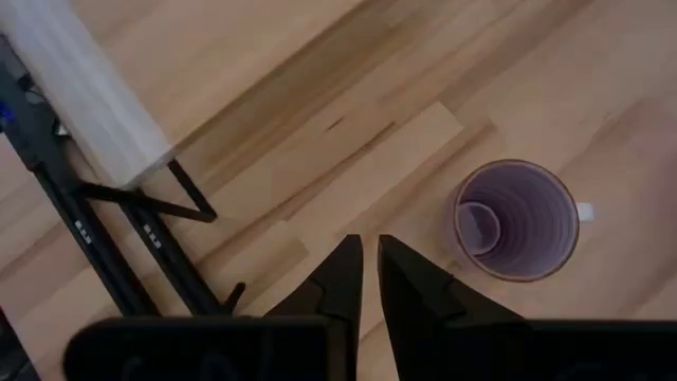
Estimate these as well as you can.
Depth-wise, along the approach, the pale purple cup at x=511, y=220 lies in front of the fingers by eighteen centimetres.
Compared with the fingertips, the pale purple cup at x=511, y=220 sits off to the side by fourteen centimetres to the right.
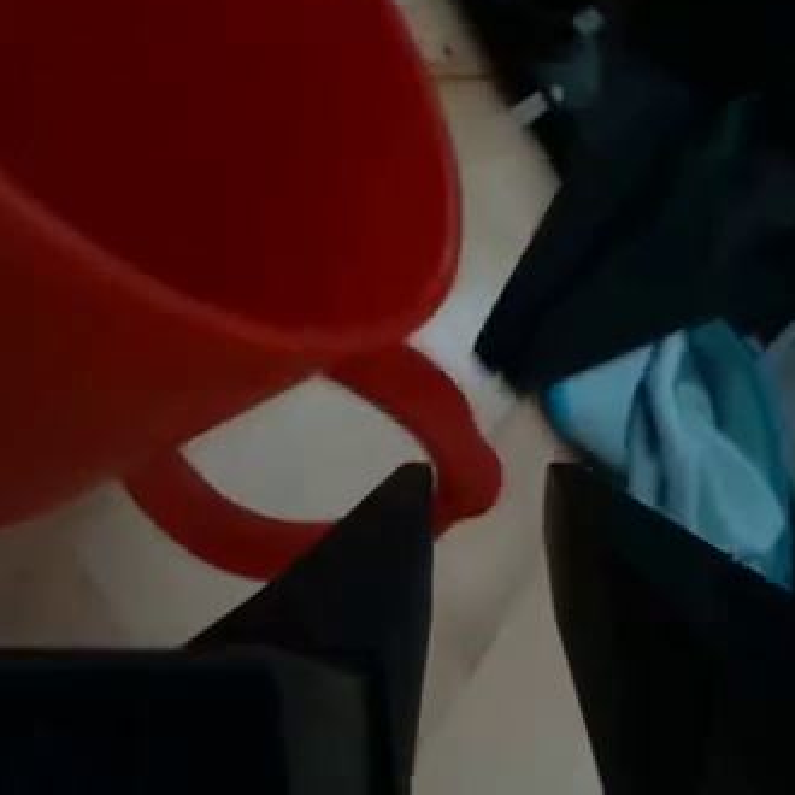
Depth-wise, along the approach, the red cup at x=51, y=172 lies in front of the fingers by six centimetres.
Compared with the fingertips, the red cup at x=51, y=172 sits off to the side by eight centimetres to the left.
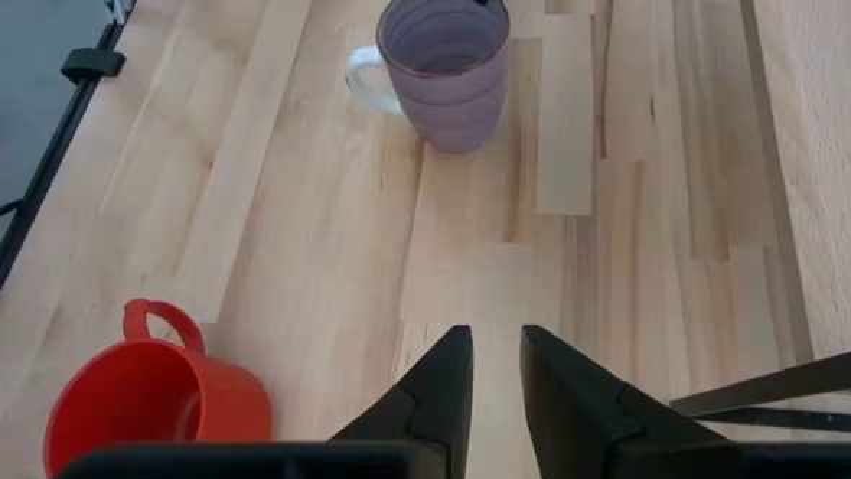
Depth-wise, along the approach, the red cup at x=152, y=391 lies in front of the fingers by fifteen centimetres.
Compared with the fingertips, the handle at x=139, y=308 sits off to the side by twenty centimetres to the left.
